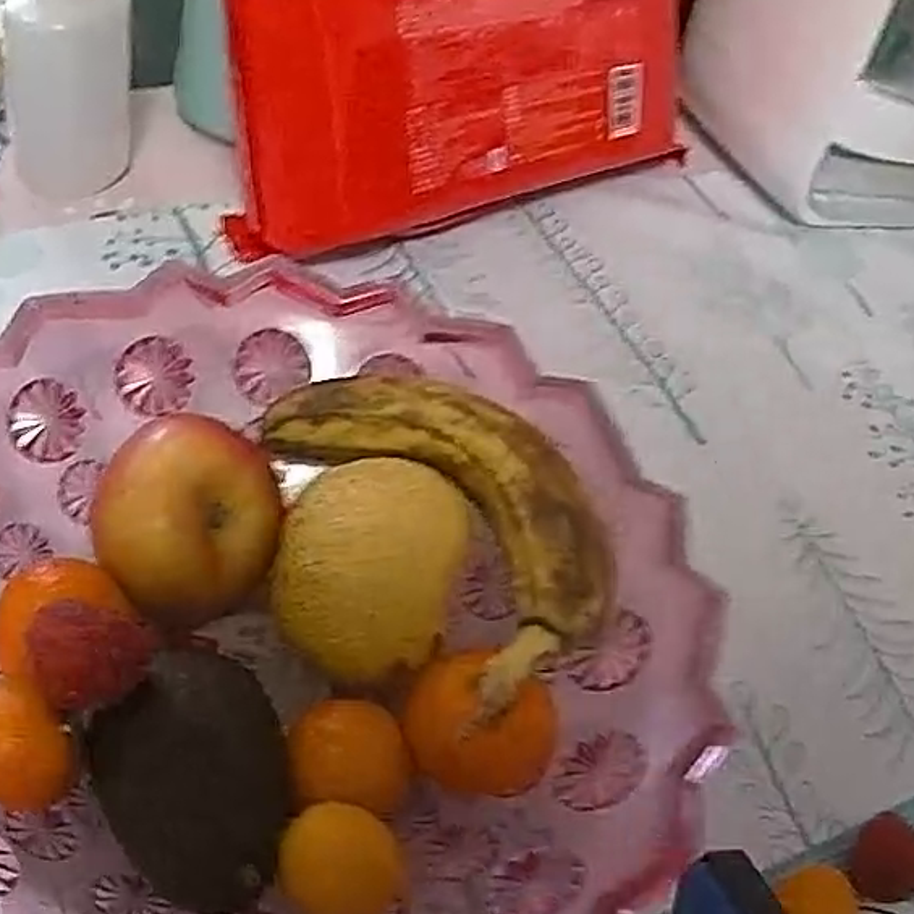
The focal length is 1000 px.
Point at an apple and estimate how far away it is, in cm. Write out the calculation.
Pixel: (188, 507)
Edges: (125, 440), (254, 591)
Span in pixels = sqrt((254 - 125)**2 + (591 - 440)**2) = 199 px
Physical span ~ 6.3 cm
Distance = focal length * physical span / span in pixels = 1000 * 6.3 / 199 = 31.7 cm
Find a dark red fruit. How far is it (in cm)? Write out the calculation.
Pixel: (89, 652)
Edges: (26, 644), (143, 677)
Span in pixels = sqrt((143 - 26)**2 + (677 - 644)**2) = 122 px
Physical span ~ 3.2 cm
Distance = focal length * physical span / span in pixels = 1000 * 3.2 / 122 = 26.2 cm
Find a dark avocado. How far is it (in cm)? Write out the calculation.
Pixel: (188, 762)
Edges: (148, 666), (249, 910)
Span in pixels = sqrt((249 - 148)**2 + (910 - 666)**2) = 264 px
Physical span ~ 7.2 cm
Distance = focal length * physical span / span in pixels = 1000 * 7.2 / 264 = 27.3 cm
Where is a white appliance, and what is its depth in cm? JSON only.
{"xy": [872, 97], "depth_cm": 43.7}
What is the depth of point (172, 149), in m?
0.50
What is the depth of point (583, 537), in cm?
29.8
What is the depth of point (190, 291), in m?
0.35
